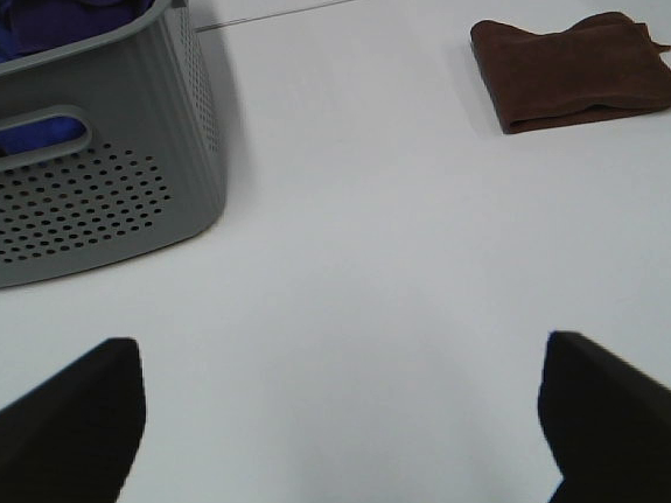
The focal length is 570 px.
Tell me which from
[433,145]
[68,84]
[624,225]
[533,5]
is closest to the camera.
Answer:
[68,84]

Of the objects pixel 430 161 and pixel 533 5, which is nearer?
pixel 430 161

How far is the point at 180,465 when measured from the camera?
0.369 meters

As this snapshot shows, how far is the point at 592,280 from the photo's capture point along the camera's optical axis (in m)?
0.421

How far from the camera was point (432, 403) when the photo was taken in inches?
14.83

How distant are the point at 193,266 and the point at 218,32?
348 millimetres

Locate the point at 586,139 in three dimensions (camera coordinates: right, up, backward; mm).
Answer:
(223, 100, -509)

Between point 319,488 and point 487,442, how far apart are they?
0.105 meters

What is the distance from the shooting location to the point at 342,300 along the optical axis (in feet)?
1.414

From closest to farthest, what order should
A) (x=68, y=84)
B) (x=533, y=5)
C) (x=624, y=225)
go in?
(x=68, y=84) → (x=624, y=225) → (x=533, y=5)

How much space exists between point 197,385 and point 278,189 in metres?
0.187

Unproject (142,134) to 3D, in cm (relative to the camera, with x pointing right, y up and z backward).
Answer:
(-12.7, 7.7, -38.0)

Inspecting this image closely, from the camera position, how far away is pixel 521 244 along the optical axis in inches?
17.55

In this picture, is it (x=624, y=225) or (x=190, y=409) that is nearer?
(x=190, y=409)

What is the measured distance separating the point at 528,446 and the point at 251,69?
18.32 inches

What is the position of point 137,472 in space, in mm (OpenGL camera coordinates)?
(-123, -137, -369)

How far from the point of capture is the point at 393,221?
0.473 m

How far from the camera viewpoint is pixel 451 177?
1.627 feet

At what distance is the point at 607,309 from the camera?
405 millimetres

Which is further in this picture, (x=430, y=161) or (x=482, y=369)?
(x=430, y=161)

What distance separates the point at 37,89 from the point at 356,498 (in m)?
0.299

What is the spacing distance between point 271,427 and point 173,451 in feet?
0.207

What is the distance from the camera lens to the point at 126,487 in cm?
36.4
